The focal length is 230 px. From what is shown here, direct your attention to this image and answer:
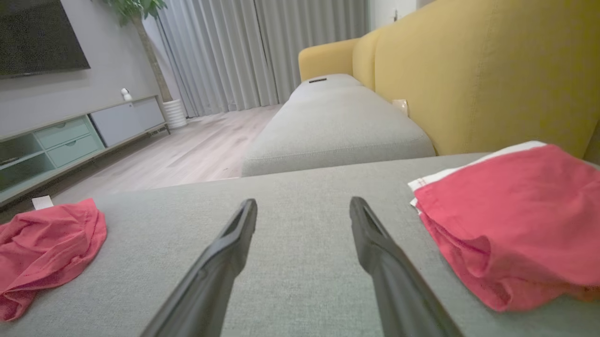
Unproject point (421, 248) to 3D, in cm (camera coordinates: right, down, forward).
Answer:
(11.7, 5.9, 22.2)

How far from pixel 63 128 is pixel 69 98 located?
626 mm

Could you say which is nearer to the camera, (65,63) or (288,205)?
(288,205)

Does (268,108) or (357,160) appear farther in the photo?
(268,108)

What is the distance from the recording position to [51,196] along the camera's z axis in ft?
5.54

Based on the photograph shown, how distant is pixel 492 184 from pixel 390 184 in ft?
0.41

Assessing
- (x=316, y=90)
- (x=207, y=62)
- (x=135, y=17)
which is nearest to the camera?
(x=316, y=90)

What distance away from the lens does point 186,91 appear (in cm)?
375.2

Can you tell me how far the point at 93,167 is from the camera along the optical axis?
2.17 meters

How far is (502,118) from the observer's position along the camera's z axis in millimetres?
487

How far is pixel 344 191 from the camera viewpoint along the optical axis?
1.090ft

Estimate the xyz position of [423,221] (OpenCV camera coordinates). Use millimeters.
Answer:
(135, 37, 252)

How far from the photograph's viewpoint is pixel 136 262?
27.3 centimetres

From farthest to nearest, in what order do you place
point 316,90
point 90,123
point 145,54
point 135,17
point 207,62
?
1. point 207,62
2. point 145,54
3. point 135,17
4. point 90,123
5. point 316,90

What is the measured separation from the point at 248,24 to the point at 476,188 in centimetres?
392.0

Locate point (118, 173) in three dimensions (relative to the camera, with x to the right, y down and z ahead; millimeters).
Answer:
(-1509, -114, 1888)

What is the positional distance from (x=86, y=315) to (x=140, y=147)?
9.611ft

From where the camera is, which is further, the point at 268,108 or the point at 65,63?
the point at 268,108

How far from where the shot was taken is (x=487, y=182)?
0.748ft

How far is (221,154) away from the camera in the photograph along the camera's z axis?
1859mm

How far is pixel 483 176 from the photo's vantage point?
0.23m

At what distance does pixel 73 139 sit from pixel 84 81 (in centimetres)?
88.6

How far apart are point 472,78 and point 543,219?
431 millimetres
